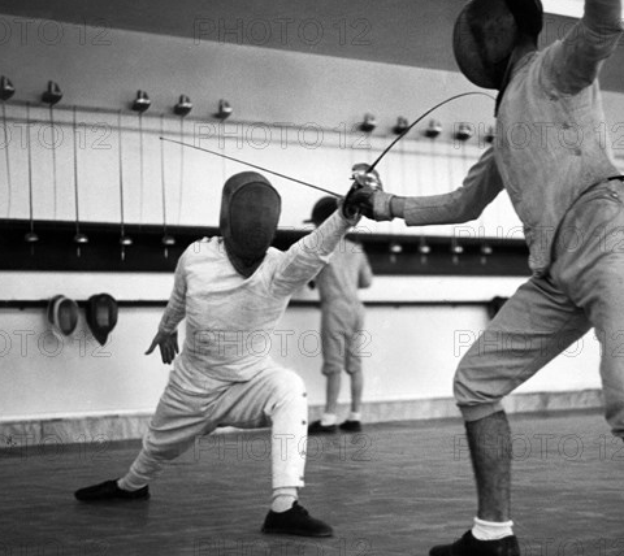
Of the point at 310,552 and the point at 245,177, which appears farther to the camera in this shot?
the point at 245,177

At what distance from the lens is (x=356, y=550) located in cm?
342

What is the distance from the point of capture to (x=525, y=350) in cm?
323

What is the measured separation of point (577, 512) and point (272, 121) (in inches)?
176

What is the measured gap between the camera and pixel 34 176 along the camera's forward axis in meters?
7.04

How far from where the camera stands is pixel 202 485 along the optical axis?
497 cm

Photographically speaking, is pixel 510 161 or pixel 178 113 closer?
pixel 510 161

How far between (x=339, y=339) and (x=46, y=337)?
6.12ft

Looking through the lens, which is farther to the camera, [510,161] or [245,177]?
[245,177]

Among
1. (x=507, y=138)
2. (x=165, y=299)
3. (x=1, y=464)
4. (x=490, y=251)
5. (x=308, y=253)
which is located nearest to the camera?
(x=507, y=138)

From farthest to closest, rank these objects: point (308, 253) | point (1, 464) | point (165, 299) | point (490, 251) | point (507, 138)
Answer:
1. point (490, 251)
2. point (165, 299)
3. point (1, 464)
4. point (308, 253)
5. point (507, 138)

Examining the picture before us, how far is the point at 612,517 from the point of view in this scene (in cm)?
401

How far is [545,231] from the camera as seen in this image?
3150 millimetres

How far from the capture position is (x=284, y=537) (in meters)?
3.67

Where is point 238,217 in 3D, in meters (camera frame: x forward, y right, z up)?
(4.04, -0.26, 0.21)

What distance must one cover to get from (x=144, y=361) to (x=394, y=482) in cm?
284

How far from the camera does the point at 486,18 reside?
338 cm

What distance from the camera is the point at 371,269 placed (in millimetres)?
8286

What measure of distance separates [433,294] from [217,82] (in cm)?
231

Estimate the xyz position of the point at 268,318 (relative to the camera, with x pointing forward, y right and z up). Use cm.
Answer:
(409, -15, -15)

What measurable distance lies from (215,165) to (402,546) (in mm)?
4643

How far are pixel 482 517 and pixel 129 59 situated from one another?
495cm

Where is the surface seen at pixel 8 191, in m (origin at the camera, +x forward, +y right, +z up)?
(6.96, -1.83, 0.52)
